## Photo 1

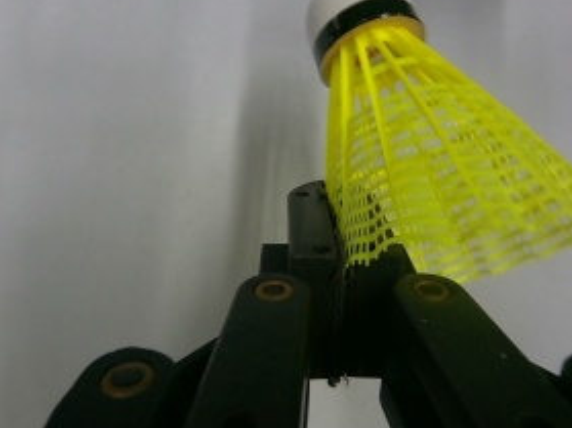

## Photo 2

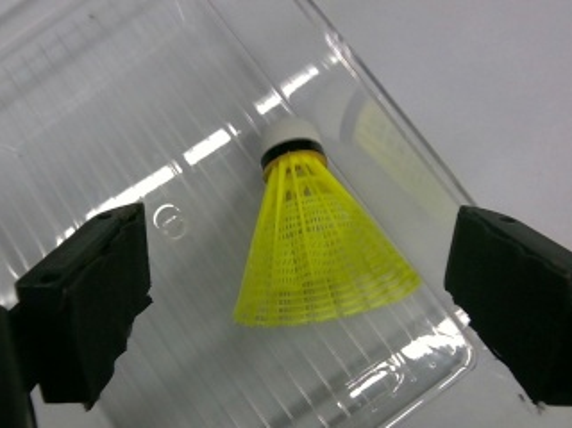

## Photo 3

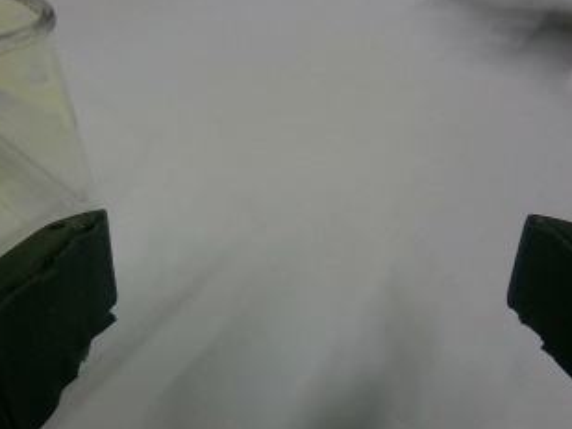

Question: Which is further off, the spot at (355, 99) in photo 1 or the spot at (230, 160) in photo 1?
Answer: The spot at (230, 160) in photo 1

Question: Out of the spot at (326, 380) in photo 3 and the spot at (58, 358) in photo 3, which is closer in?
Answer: The spot at (58, 358) in photo 3

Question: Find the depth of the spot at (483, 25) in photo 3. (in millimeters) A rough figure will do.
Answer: Approximately 327 mm

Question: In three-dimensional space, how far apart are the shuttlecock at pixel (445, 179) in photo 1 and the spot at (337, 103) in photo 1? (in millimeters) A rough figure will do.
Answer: Approximately 29 mm

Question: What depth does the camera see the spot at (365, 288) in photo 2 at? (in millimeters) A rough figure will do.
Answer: Approximately 162 mm

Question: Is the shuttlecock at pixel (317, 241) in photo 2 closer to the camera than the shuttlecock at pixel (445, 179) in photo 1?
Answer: No

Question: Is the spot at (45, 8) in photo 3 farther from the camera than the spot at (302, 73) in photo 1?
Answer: Yes

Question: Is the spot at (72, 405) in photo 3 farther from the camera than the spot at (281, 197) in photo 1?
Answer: No

